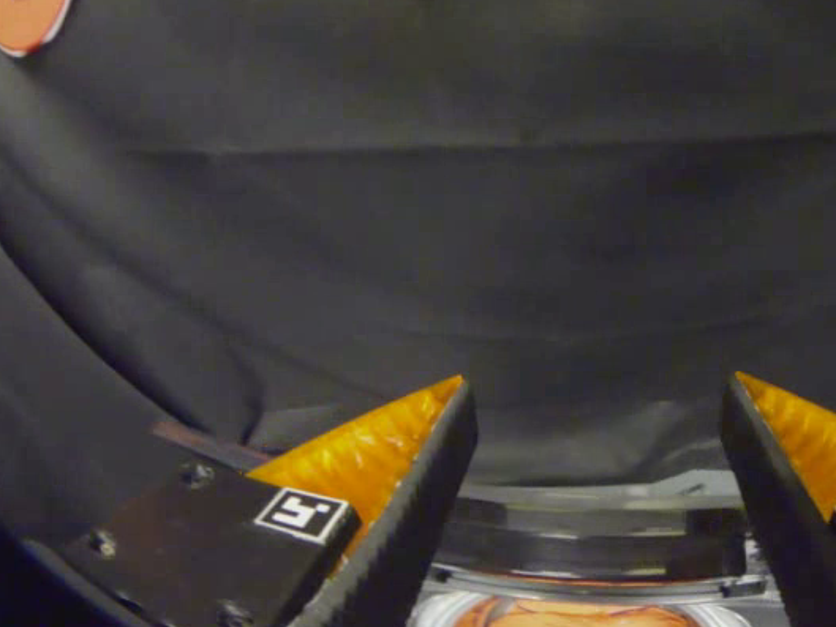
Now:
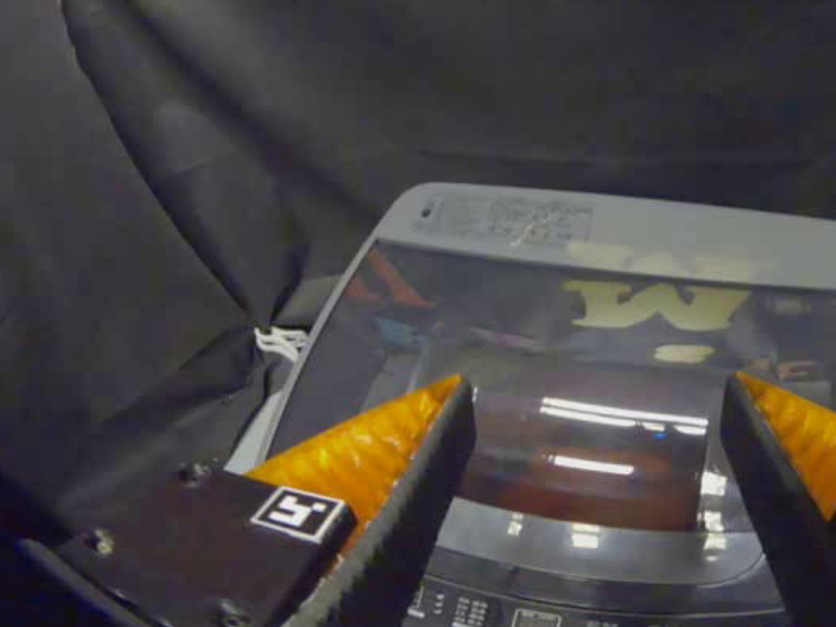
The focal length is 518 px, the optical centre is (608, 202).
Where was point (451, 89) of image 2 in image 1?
[380, 294]
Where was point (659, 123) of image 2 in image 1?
[614, 321]
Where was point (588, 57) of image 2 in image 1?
[529, 268]
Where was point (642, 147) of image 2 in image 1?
[596, 341]
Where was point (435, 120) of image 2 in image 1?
[369, 320]
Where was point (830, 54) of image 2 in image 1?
[804, 239]
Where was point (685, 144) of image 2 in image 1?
[642, 336]
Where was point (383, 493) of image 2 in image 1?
on the gripper
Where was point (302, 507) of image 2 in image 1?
on the gripper
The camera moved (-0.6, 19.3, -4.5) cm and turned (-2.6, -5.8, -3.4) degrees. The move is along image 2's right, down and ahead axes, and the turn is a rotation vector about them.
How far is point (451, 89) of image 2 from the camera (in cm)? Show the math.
Same point in image 1: (380, 294)
Lens distortion: too large to triangulate
Estimated depth: about 49.0 cm
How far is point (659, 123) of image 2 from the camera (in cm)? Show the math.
Same point in image 1: (614, 321)
Lens distortion: too large to triangulate
Estimated depth: about 50.5 cm
